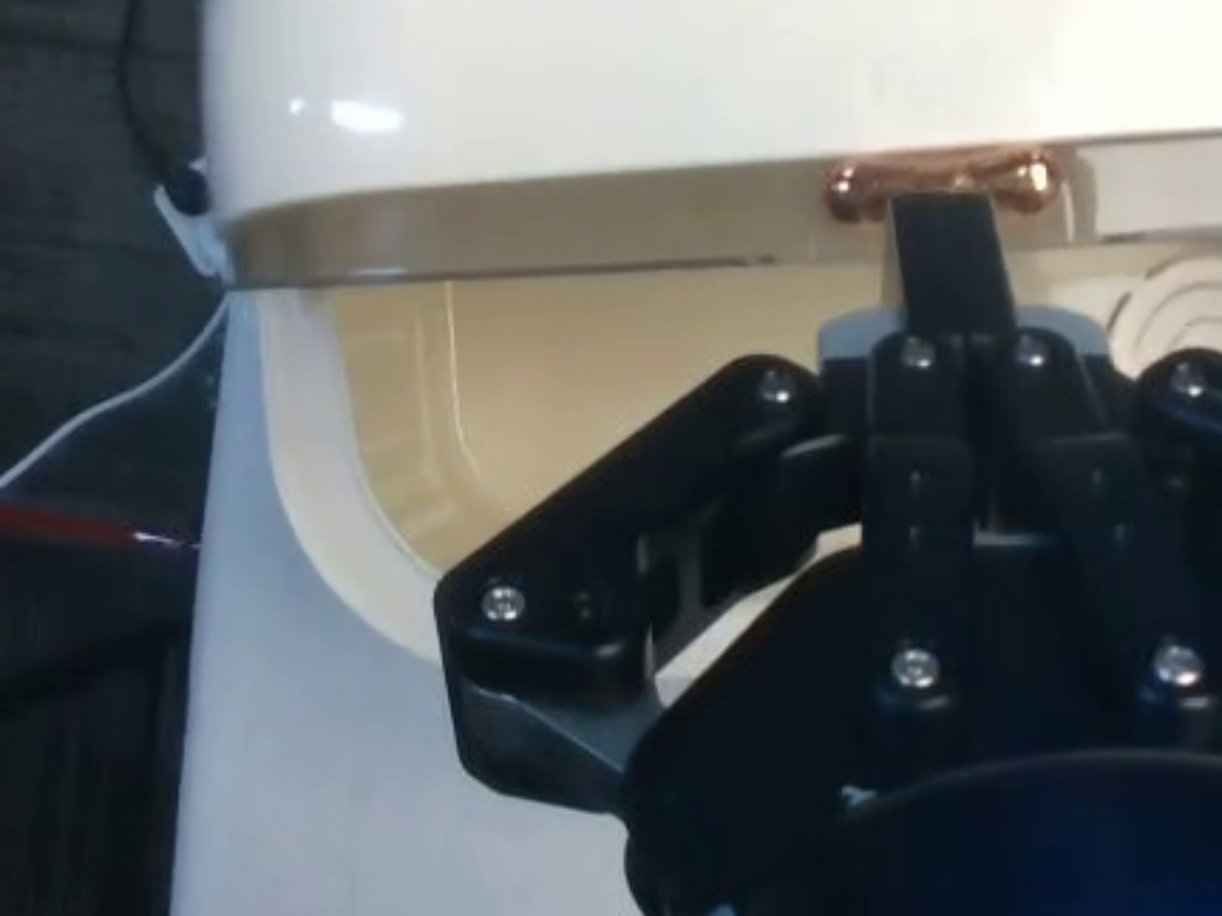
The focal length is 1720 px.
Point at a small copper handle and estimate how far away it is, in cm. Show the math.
Location: (1019, 180)
Opposite edges: (825, 190), (1060, 179)
Size in pixels = sqrt((1060 - 825)^2 + (190 - 179)^2) = 235 px
Actual size ≈ 4.4 cm
Distance from the camera = focal length * actual size / size in pixels = 1720 * 4.4 / 235 = 32.2 cm
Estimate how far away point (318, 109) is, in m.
0.34
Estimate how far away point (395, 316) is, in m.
0.56
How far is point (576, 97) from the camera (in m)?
0.33
